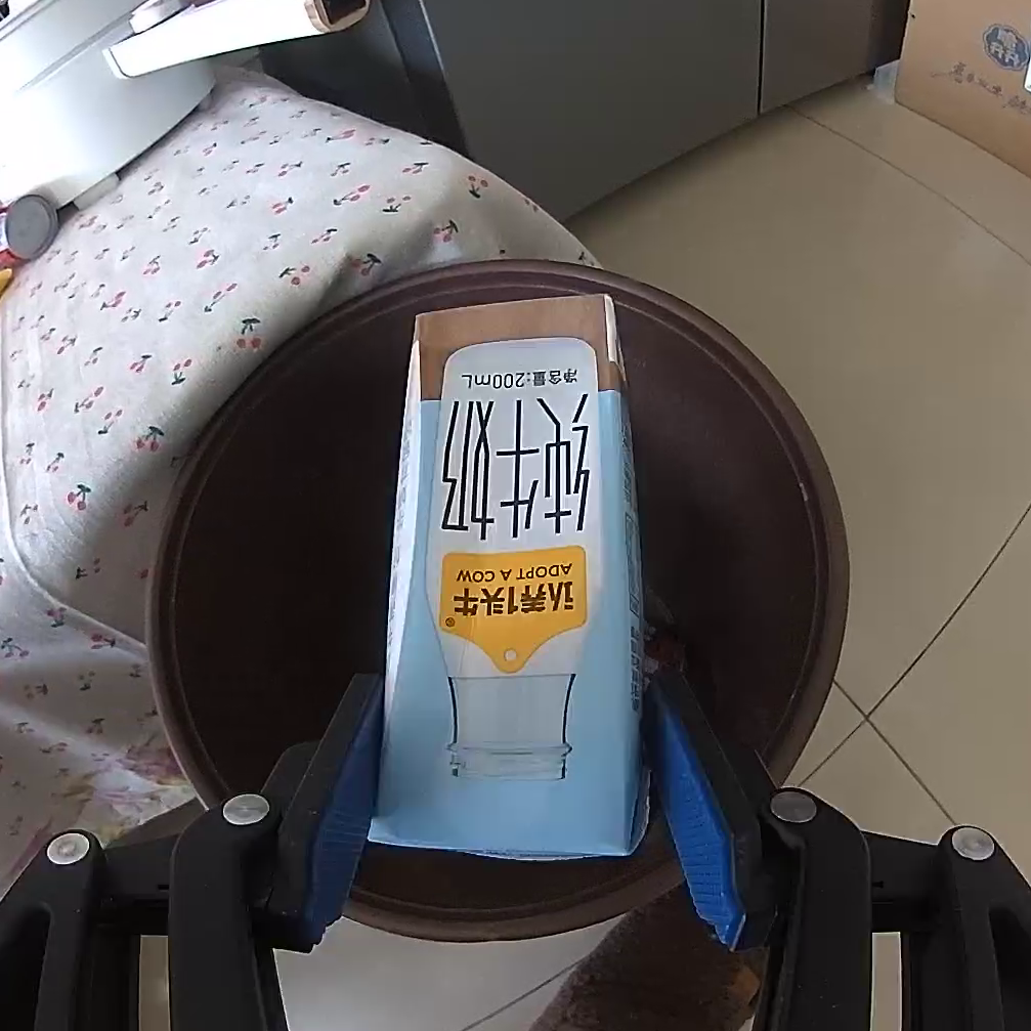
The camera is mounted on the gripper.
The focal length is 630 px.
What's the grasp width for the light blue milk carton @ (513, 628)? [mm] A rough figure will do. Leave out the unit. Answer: 45
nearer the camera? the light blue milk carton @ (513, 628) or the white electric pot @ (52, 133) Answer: light blue milk carton
